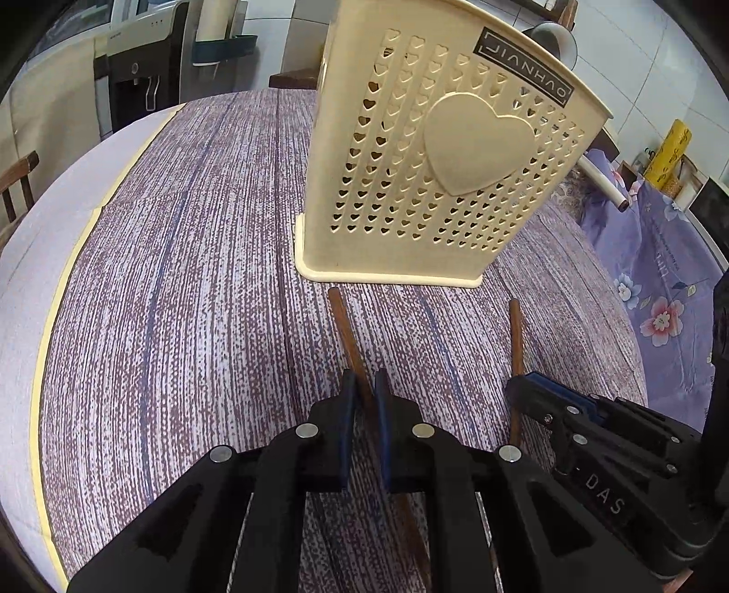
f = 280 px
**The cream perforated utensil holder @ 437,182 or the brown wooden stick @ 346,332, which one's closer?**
cream perforated utensil holder

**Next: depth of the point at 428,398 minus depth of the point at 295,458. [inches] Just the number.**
2.7

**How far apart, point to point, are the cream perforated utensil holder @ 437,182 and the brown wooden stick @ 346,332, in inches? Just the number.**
3.4

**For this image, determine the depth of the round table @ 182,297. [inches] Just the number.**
5.2

